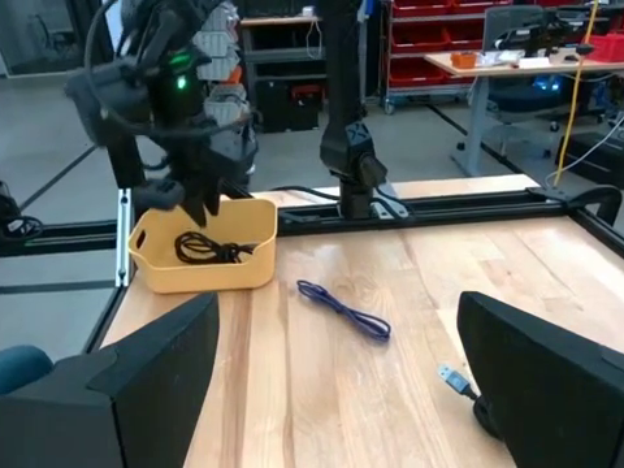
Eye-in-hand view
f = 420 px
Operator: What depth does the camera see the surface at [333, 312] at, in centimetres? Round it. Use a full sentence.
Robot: In camera coordinates, the surface at [333, 312] has a depth of 53 centimetres.
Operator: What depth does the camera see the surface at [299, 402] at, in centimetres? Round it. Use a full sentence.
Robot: In camera coordinates, the surface at [299, 402] has a depth of 42 centimetres.
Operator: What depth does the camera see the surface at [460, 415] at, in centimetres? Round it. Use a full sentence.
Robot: In camera coordinates, the surface at [460, 415] has a depth of 40 centimetres.
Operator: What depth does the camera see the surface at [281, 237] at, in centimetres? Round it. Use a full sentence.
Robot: In camera coordinates, the surface at [281, 237] has a depth of 69 centimetres.
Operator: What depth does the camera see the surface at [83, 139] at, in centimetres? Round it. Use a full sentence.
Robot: In camera coordinates, the surface at [83, 139] has a depth of 364 centimetres.
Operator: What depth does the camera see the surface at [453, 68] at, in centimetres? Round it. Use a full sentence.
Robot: In camera coordinates, the surface at [453, 68] has a depth of 226 centimetres.
